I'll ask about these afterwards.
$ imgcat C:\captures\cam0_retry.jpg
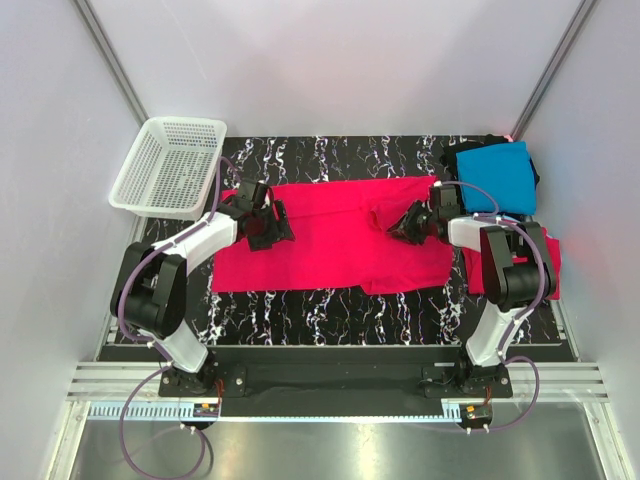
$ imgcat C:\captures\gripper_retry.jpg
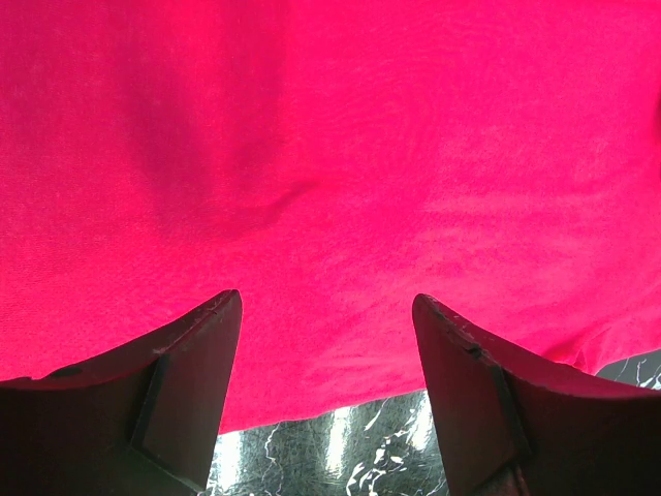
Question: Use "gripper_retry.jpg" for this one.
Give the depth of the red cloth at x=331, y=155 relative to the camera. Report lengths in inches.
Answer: The camera is 7.2 in from the red cloth at x=331, y=155.

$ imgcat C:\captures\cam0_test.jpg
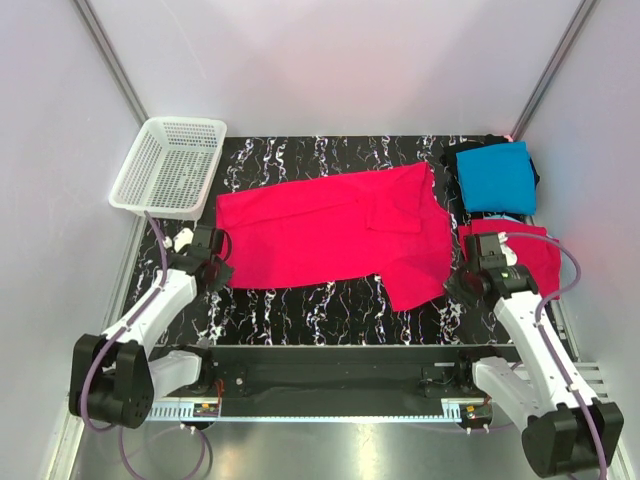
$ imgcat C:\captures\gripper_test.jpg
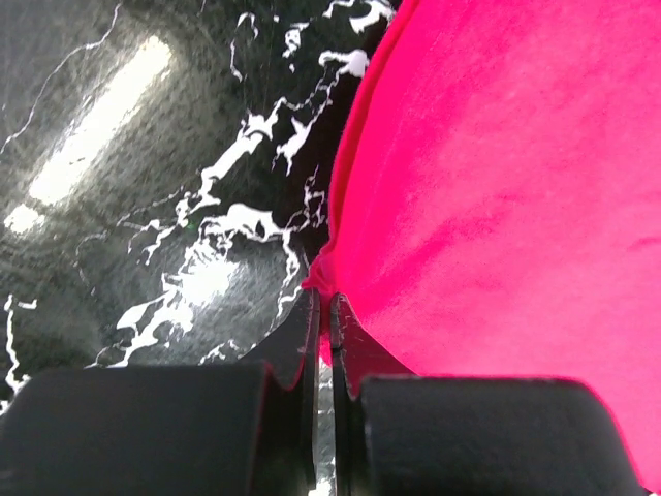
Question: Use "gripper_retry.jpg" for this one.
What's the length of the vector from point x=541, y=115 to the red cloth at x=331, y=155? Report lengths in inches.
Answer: The distance is about 4.9 in.

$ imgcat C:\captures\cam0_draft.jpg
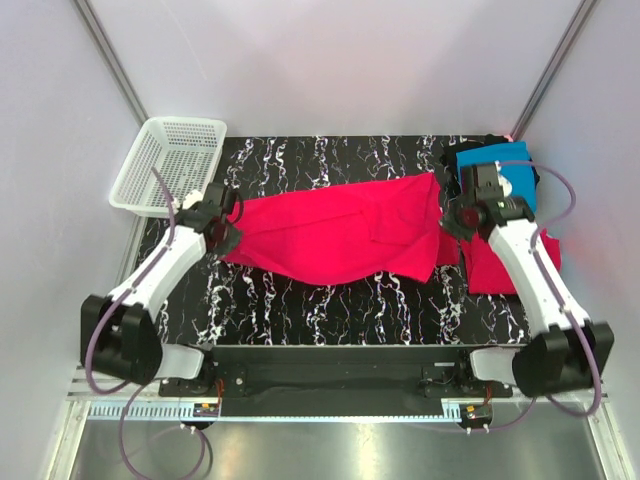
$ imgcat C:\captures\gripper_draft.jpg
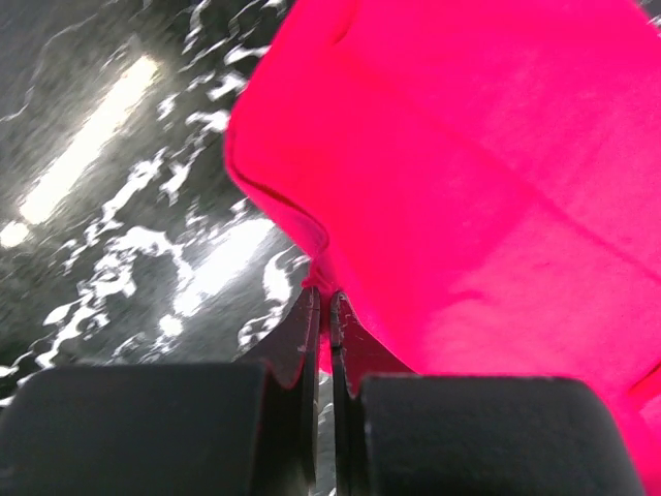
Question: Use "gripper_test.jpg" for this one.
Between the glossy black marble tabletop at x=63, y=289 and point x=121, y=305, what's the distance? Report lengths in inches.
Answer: About 0.9 in apart.

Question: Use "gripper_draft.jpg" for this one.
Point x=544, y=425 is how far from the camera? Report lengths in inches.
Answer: Approximately 1.2 in.

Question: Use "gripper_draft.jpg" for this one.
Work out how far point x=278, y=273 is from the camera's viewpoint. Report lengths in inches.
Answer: Point x=278, y=273 sits about 9.9 in away.

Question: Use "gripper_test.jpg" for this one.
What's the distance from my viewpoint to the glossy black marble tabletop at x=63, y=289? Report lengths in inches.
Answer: Somewhere near 6.6 in.

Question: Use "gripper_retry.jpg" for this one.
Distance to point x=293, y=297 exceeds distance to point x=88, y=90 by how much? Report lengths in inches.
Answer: Depth difference is 2.6 in.

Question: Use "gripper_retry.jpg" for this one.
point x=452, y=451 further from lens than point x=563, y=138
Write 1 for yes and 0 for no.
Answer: 0

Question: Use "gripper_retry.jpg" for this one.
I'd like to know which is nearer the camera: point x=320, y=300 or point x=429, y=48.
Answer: That would be point x=429, y=48.

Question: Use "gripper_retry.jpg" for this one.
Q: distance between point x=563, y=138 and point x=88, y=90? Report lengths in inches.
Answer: 9.4 in

